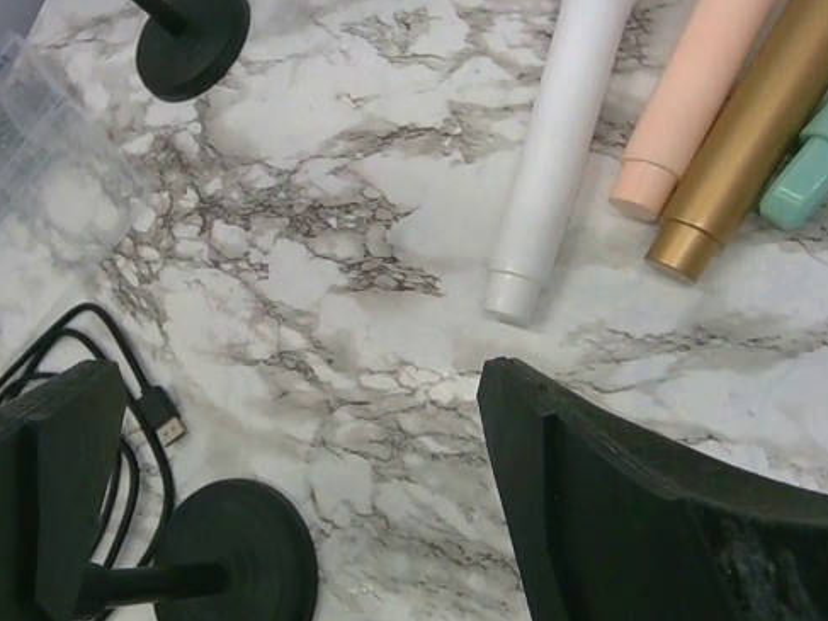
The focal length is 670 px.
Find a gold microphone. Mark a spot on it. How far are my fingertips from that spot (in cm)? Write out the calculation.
Where the fingertips would meet: at (300, 376), depth ≈ 14.9 cm
Gold microphone: at (820, 28), depth ≈ 29.0 cm
Ahead = object depth - fingertip depth = 29.0 - 14.9 = 14.1 cm
Right of the fingertips ≈ 22.3 cm
Down from the fingertips ≈ -13.4 cm
Straight-line distance = √(ahead² + right² + down²) = √(14.1² + 22.3² + (-13.4)²) = 29.6 cm
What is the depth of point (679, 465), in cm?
8.3
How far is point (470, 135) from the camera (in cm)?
39.8
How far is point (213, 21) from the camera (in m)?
0.526
